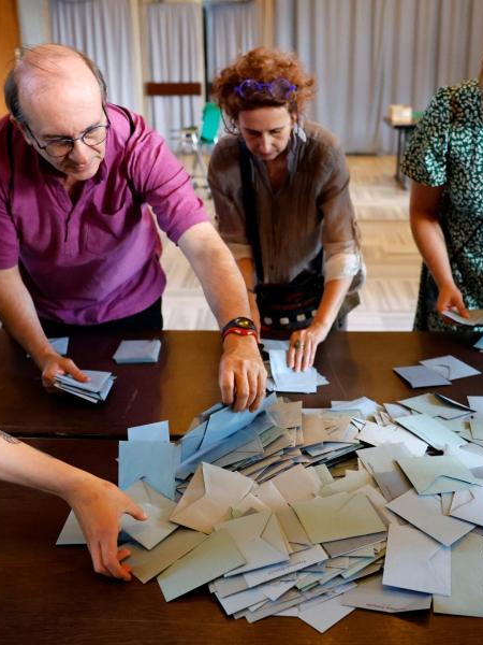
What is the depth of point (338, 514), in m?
1.089
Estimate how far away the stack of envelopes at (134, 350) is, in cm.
170.5
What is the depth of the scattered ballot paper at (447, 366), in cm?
164.9
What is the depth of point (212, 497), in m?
1.146
